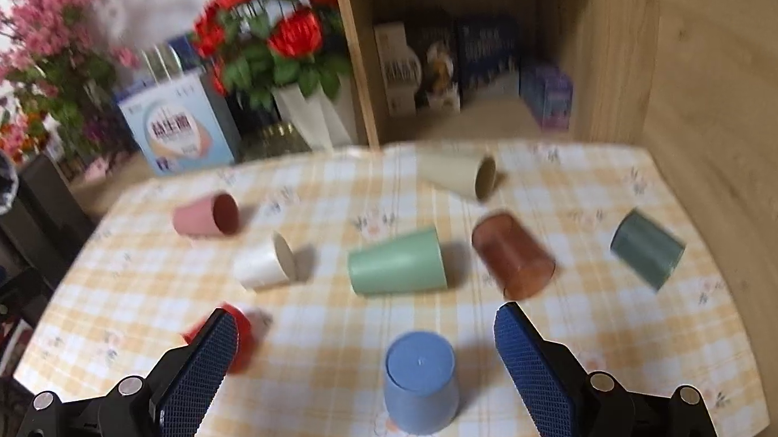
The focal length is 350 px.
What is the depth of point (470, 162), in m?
0.466
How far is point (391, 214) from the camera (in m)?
0.515
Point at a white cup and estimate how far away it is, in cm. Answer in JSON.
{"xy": [266, 264], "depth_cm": 41.5}
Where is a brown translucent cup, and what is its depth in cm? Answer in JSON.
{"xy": [508, 249], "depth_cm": 34.9}
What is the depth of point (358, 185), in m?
0.580
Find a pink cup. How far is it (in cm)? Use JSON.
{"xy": [212, 215], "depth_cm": 49.9}
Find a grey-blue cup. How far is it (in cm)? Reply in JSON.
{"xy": [420, 361], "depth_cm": 23.8}
